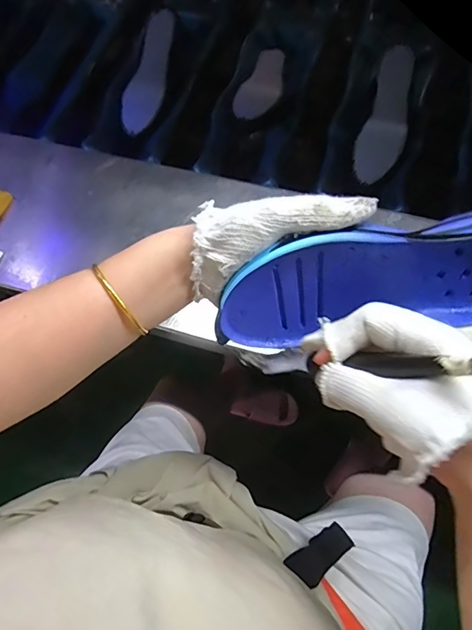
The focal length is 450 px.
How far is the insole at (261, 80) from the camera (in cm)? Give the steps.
Edge pixels: (281, 50), (238, 118)
Physical size ~ 11.9 cm
Apparent size = sqrt((281 - 238)**2 + (118 - 50)**2) = 80 px
Distance = focal length * physical size / apparent size = 450 * 11.9 / 80 = 66.9 cm
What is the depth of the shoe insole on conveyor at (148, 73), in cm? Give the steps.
Edge pixels: (172, 13), (128, 134)
Physical size ~ 21.1 cm
Apparent size = sqrt((172 - 128)**2 + (134 - 13)**2) = 129 px
Distance = focal length * physical size / apparent size = 450 * 21.1 / 129 = 73.6 cm
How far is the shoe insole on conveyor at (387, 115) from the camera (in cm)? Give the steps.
Edge pixels: (410, 47), (365, 184)
Physical size ~ 21.4 cm
Apparent size = sqrt((410 - 365)**2 + (184 - 47)**2) = 144 px
Distance = focal length * physical size / apparent size = 450 * 21.4 / 144 = 66.9 cm
